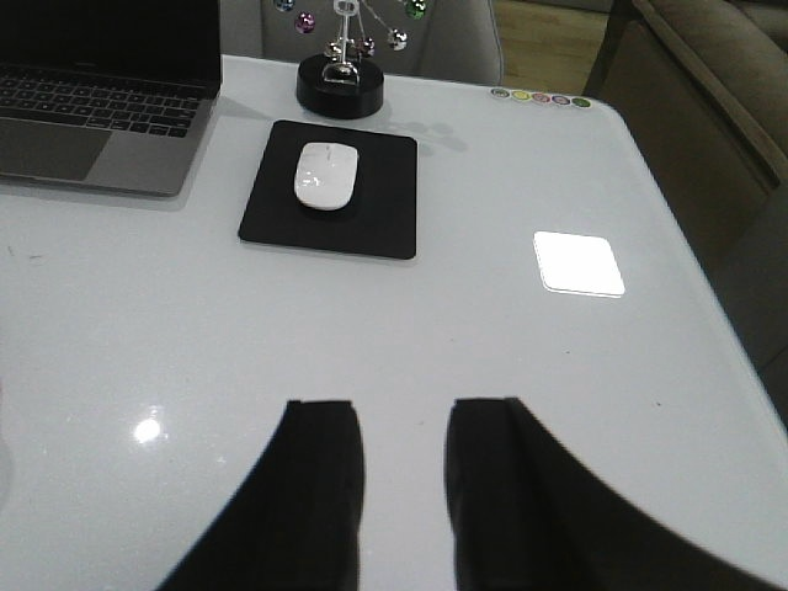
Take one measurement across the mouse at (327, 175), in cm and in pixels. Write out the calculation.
True size ≈ 5.7 cm
Edges: (297, 170), (354, 181)
Apparent size = √((354 - 297)² + (181 - 170)²) = 58 px
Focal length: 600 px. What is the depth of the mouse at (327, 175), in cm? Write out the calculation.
Distance from the camera = focal length · true size / apparent size = 600 · 5.7 / 58 = 59.0 cm
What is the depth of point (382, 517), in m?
0.385
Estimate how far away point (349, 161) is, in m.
0.612
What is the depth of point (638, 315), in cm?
54.4
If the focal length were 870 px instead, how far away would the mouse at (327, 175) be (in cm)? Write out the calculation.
Distance from the camera = focal length · true size / apparent size = 870 · 5.7 / 58 = 85.5 cm
